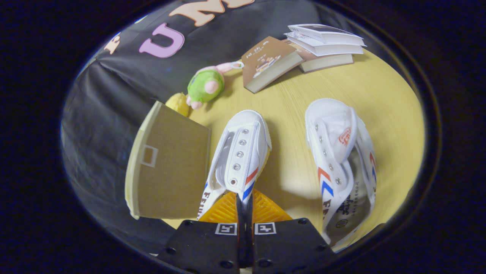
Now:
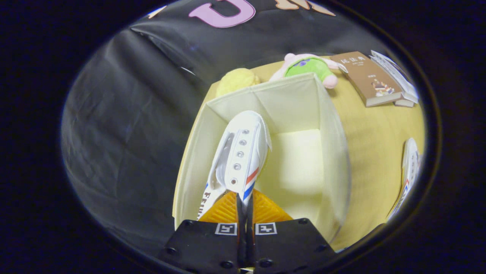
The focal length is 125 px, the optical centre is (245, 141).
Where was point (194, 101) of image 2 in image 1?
hidden
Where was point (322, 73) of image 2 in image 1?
[203, 84]
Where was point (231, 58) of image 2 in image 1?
[180, 82]
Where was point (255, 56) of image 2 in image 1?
hidden
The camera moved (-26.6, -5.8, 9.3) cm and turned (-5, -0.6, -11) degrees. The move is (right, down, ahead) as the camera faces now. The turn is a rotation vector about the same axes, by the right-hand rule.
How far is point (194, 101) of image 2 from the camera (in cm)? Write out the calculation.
Same point in image 1: hidden, so can't triangulate
Depth by eye ≈ 70.3 cm
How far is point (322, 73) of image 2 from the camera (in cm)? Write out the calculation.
Same point in image 1: (203, 84)
Lens distortion: too large to triangulate
Depth by eye ≈ 21.3 cm
